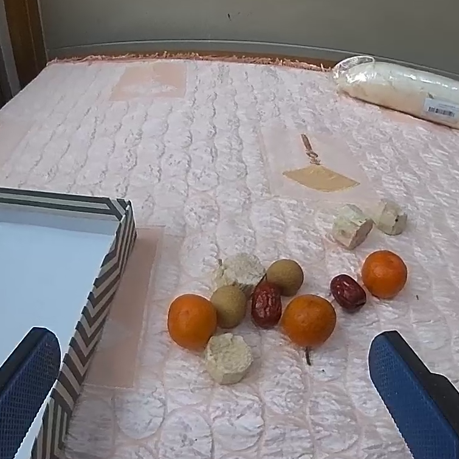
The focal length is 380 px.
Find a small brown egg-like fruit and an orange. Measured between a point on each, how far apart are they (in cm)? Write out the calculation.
Small brown egg-like fruit: at (230, 301), depth: about 22.6 cm
Orange: at (193, 317), depth: about 20.6 cm
Difference across the image: about 2.2 cm
Depth difference = 22.6 - 20.6 = 2.0 cm
Total distance = sqrt(difference across the image^2 + depth difference^2) = sqrt(2.2^2 + 2.0^2) = 3.0 cm
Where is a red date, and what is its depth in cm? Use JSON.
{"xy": [345, 290], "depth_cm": 23.8}
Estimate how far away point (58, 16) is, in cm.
67.3
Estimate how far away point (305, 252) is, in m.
0.28
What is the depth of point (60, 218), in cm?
28.1
